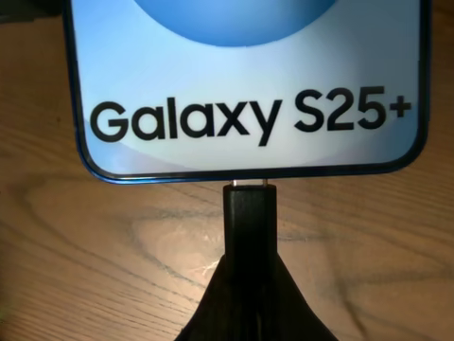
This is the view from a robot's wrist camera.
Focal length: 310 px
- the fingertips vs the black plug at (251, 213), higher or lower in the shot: lower
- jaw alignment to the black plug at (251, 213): right: 2 millimeters / up: 33 millimeters
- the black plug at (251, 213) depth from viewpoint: 70 millimeters
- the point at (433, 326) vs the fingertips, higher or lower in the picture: lower
